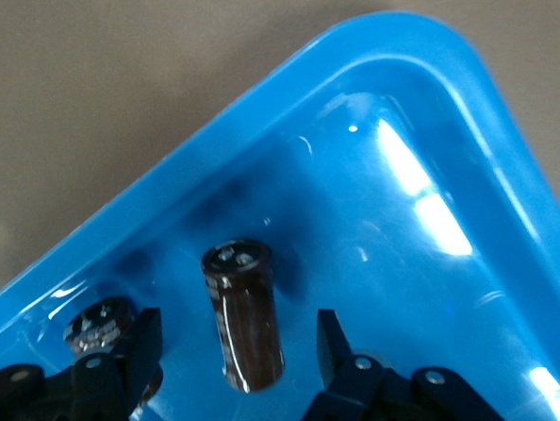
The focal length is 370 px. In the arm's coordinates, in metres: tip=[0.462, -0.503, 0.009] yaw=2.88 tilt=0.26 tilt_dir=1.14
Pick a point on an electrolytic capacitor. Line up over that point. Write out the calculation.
Electrolytic capacitor: pixel (238, 274)
Going straight down, the gripper lands at: (238, 336)
Error right in the image ≈ 0.003 m
Error up in the image ≈ 0.041 m
Image right, in the arm's axes = (cos(yaw), sin(yaw)) = (cos(2.88), sin(2.88)) = (-0.966, 0.259)
Image up, in the arm's axes = (-sin(yaw), cos(yaw)) = (-0.259, -0.966)
Move = error right * image right + error up * image up = 0.003 * (-0.966, 0.259) + 0.041 * (-0.259, -0.966) = (-0.014, -0.039) m
Goal = tip + move = (0.462, -0.503) + (-0.014, -0.039) = (0.448, -0.542) m
Length of the move = sqrt((-0.014)^2 + (-0.039)^2) = 0.041 m
Lined up before the move (within 0.02 m)? 0.041 >= 0.02, so no
